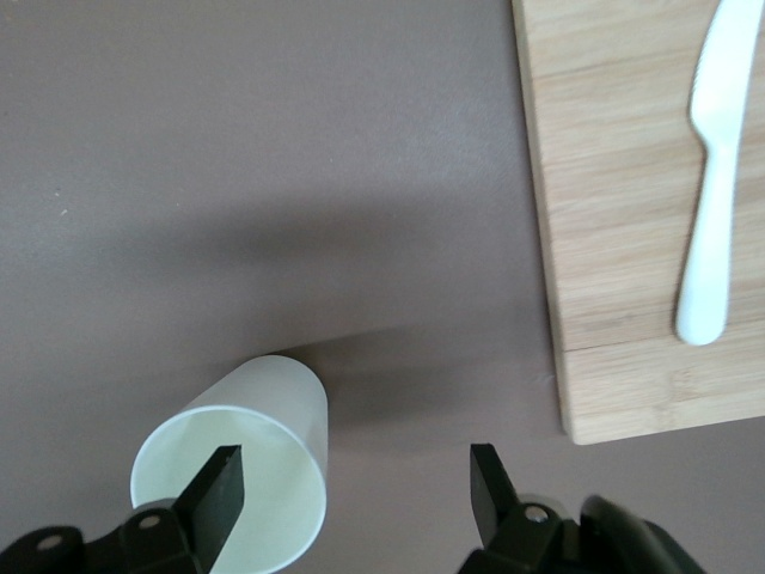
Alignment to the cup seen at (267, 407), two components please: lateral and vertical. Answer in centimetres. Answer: 3.4 centimetres left, 1.3 centimetres up
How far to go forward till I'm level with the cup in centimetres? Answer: 1.6 centimetres
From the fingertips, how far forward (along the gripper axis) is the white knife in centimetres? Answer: 5.3 centimetres
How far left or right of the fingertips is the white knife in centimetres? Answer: 15.8 centimetres right
